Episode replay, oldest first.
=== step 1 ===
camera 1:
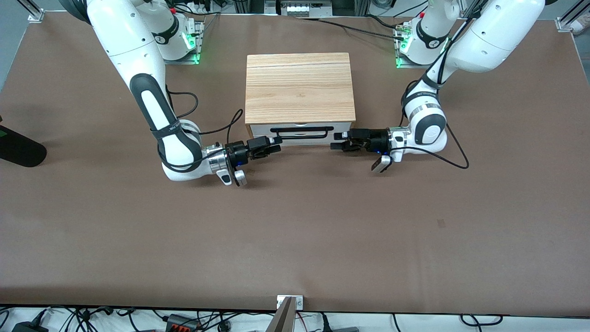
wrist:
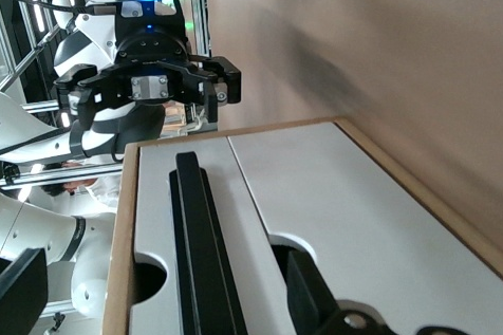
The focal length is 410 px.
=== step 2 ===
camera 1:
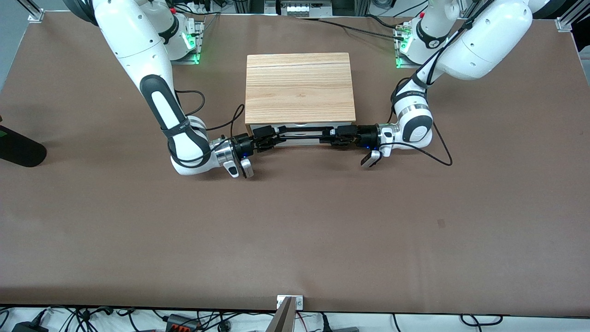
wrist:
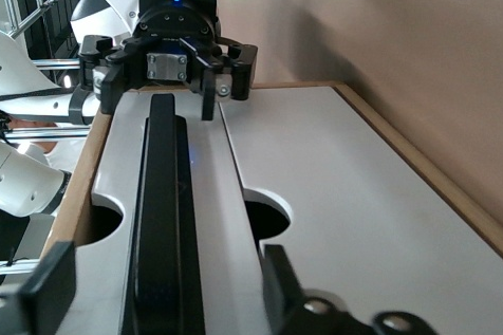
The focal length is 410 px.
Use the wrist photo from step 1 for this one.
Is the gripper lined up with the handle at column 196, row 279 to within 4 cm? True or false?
true

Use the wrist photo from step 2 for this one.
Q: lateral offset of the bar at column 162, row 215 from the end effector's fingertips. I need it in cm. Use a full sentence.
Measured sideways from the fingers, the position of the bar at column 162, row 215 is 0.3 cm to the left.

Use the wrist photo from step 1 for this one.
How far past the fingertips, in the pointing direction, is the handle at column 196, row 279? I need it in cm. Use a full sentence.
The forward distance from the fingertips along the gripper's pointing direction to the handle at column 196, row 279 is 1.9 cm.

